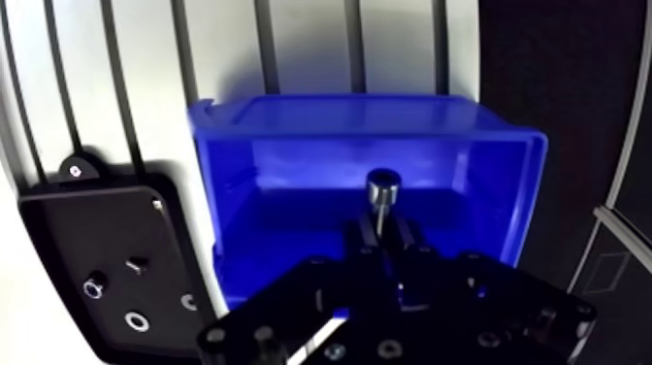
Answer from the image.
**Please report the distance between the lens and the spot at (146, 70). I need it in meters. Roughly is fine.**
0.21 m

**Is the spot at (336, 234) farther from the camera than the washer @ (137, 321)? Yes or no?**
No

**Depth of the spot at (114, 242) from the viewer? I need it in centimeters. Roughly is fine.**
26 cm

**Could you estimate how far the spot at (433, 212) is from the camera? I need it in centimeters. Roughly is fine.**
24 cm

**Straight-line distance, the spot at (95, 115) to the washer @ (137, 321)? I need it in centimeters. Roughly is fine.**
19 cm

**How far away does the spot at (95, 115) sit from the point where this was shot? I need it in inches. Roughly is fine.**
9 in

